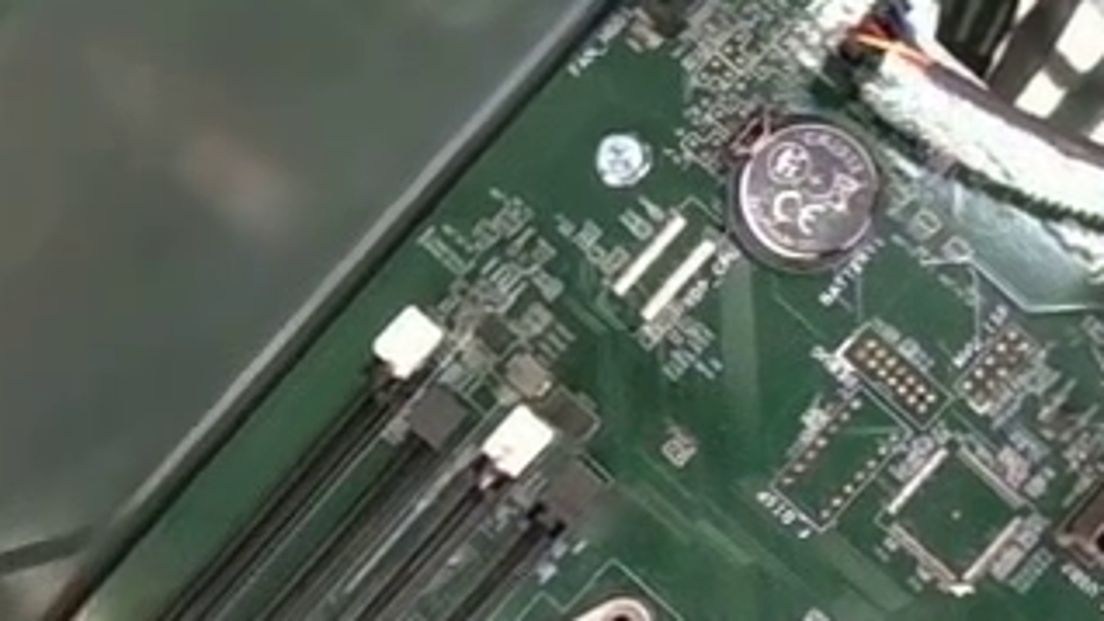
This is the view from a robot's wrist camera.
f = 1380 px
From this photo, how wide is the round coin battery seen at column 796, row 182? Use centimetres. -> 2.2 cm
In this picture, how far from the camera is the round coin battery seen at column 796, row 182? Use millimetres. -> 199 mm
